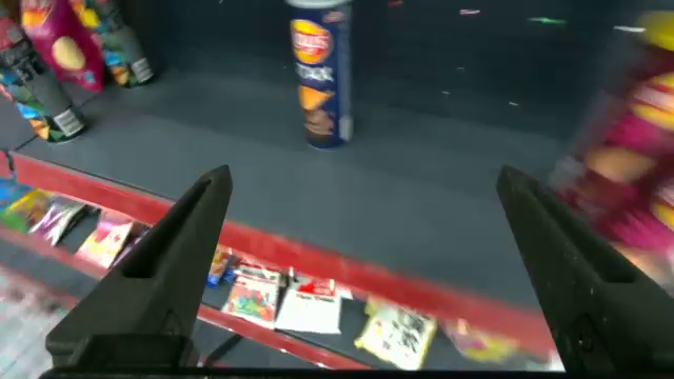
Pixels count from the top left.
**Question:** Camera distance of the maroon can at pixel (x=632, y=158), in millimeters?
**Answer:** It's 350 millimeters away.

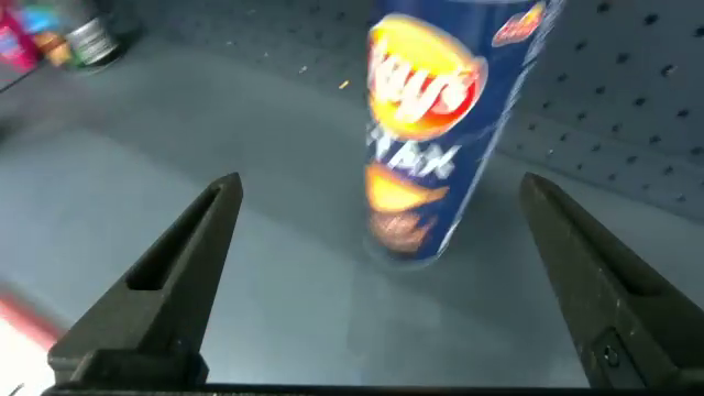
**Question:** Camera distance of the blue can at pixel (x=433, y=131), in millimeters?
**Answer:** It's 146 millimeters away.

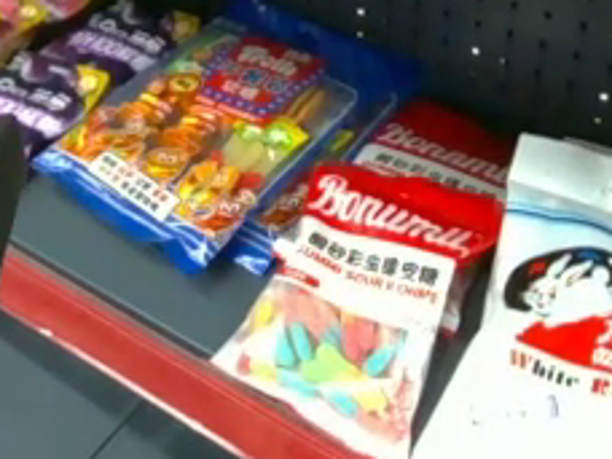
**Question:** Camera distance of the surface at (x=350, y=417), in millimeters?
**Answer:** It's 498 millimeters away.

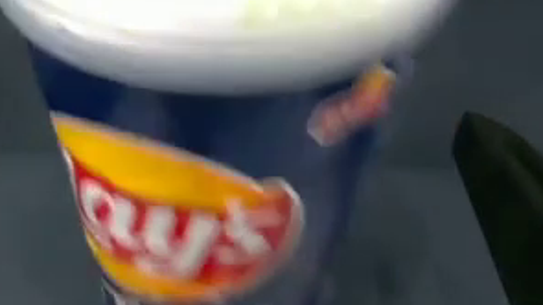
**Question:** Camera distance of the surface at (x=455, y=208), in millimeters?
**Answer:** It's 320 millimeters away.

